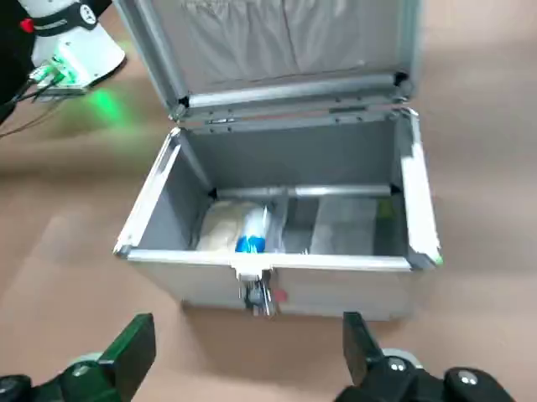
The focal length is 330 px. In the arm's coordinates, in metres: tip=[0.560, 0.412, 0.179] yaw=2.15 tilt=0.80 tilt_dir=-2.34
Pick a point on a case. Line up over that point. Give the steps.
Case: at (278, 289)
Where the gripper would land: (305, 378)
Gap right in the image ≈ -0.008 m
Gap up in the image ≈ 0.055 m
Image right, in the arm's axes = (cos(yaw), sin(yaw)) = (cos(2.15), sin(2.15)) = (-0.547, 0.837)
Image up, in the arm's axes = (-sin(yaw), cos(yaw)) = (-0.837, -0.547)
Move = gap right · image right + gap up · image up = -0.008 · (-0.547, 0.837) + 0.055 · (-0.837, -0.547) = (-0.042, -0.037) m
Target = tip + move = (0.560, 0.412) + (-0.042, -0.037) = (0.518, 0.375) m
Length of the move = √((-0.042)² + (-0.037)²) = 0.056 m
Lined up before the move (within 0.02 m)? 0.056 ≥ 0.02, so no
